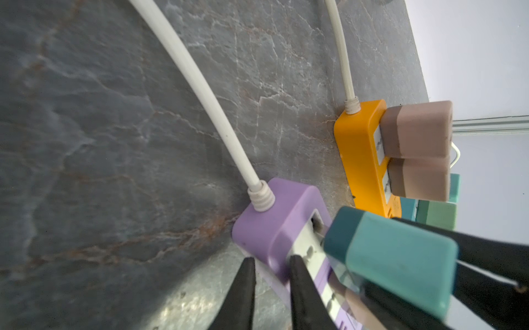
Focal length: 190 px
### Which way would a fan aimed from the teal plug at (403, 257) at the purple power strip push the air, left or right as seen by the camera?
left

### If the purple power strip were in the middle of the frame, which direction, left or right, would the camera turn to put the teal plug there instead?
right

